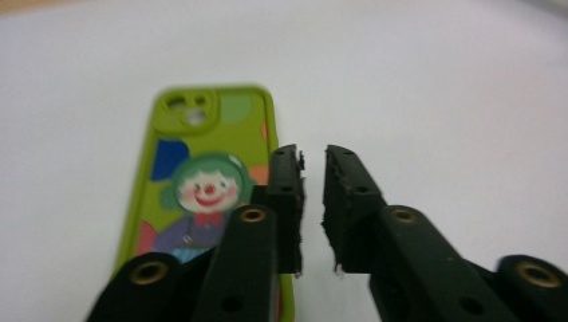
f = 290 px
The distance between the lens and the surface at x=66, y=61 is 22.2 centimeters.
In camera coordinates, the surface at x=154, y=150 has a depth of 16.3 centimeters.
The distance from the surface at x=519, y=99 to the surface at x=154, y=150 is 25.2 centimeters.
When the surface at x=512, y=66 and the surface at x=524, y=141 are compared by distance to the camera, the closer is the surface at x=524, y=141.
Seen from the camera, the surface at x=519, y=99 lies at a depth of 21.1 centimeters.
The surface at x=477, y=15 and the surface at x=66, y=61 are 36.7 centimeters apart.
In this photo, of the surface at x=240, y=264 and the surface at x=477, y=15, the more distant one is the surface at x=477, y=15.
